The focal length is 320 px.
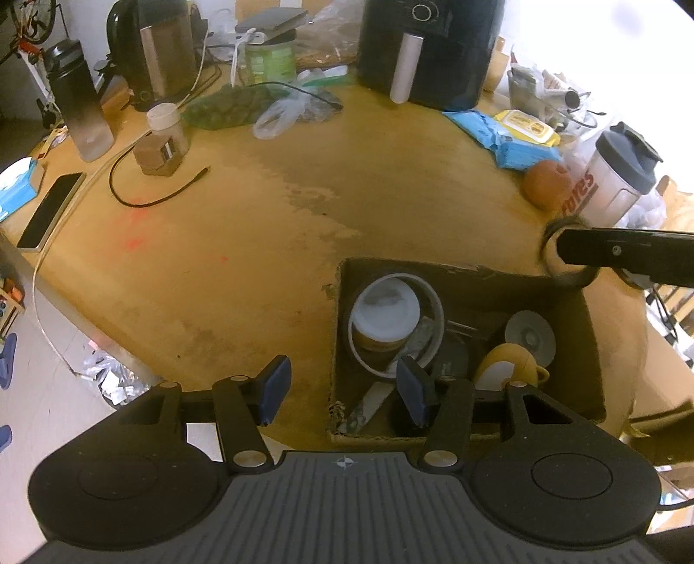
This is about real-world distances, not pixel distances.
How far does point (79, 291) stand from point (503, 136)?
2.152 ft

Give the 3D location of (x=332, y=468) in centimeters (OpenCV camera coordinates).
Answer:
(-0.2, 3.6, 5.8)

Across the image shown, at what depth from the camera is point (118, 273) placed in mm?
302

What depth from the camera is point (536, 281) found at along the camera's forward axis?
25.6 cm

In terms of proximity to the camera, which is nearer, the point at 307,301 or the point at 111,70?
the point at 307,301

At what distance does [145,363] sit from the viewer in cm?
25.8

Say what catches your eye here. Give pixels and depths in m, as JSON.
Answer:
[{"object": "table", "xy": [243, 243], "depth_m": 0.333}, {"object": "mug", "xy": [512, 365], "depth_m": 0.213}, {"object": "cardboard box", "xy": [577, 330], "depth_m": 0.242}]

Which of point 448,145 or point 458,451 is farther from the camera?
point 448,145

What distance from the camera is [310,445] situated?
241mm

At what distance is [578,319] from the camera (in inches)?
9.56

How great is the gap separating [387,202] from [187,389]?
0.301m

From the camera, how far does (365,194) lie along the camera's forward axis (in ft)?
1.262

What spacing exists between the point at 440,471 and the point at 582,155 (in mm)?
583

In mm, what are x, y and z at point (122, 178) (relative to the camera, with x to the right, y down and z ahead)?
(-333, -166, 379)

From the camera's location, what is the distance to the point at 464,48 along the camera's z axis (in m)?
0.404

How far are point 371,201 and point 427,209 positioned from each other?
0.071 meters

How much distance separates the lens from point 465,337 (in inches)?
11.14

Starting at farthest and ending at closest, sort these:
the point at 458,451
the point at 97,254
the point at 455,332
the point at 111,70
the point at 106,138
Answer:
the point at 111,70 > the point at 106,138 > the point at 97,254 > the point at 455,332 > the point at 458,451
